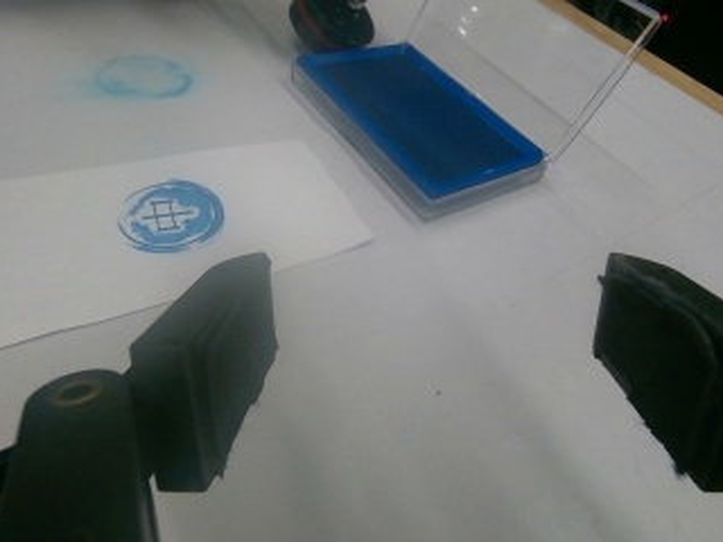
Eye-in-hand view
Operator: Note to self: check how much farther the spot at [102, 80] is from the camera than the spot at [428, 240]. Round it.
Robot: Looks like 4 centimetres.
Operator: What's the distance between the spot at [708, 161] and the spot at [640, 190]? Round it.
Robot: Close to 9 centimetres.
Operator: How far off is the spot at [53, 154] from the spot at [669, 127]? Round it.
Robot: They're about 39 centimetres apart.
